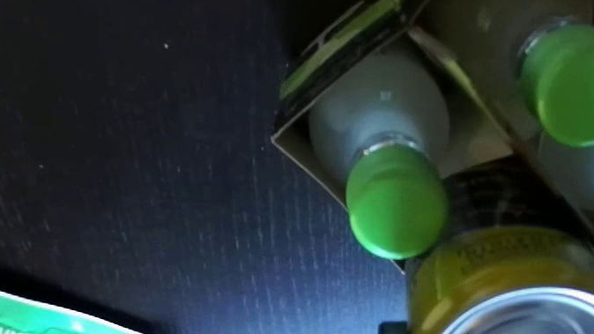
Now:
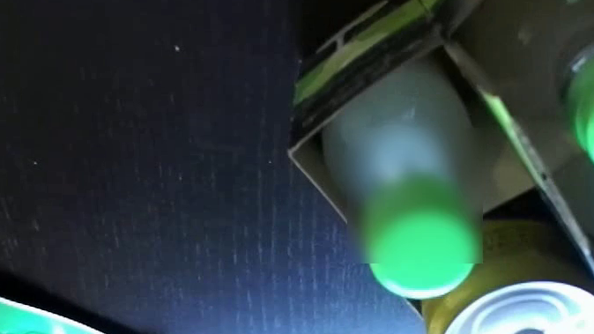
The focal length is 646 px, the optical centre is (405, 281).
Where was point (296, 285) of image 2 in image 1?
[297, 266]
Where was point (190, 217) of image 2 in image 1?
[192, 207]
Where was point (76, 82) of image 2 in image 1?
[73, 86]
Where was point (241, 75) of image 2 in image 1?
[229, 67]
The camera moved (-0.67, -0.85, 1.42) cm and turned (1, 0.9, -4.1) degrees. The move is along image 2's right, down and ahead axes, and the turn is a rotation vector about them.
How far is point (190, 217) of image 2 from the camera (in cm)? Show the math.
In image 1: (192, 207)
Lens distortion: small
Without the rotation = (192, 207) rotated by (-1, -0.9, 4.1) degrees = (187, 203)
Parallax in y = 203 - 217 = -14 px
Pixels from centre = 203 - 281 = -78 px
Depth = (focal length × move down - pixels from centre × move ahead) / parallax = (646 × (-0.85) - (-78) × 1.42) / (-14) = (-549.1 - (-110.76)) / (-14) = -438.34 / (-14) = 31.3 cm
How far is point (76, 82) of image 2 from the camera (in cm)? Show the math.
In image 1: (73, 86)
Lens distortion: small
Without the rotation = (73, 86) rotated by (-1, -0.9, 4.1) degrees = (76, 73)
Parallax in y = 73 - 82 = -9 px, too small to triangulate
Depth by eye ≈ 27.7 cm
